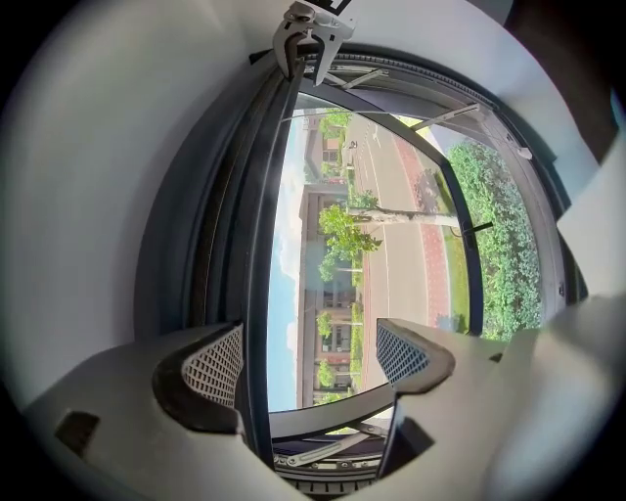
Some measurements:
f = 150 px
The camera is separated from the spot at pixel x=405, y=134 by 435 mm.
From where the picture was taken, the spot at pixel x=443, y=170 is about 539 mm away.
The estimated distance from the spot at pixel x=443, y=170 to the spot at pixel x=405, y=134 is 307 mm.
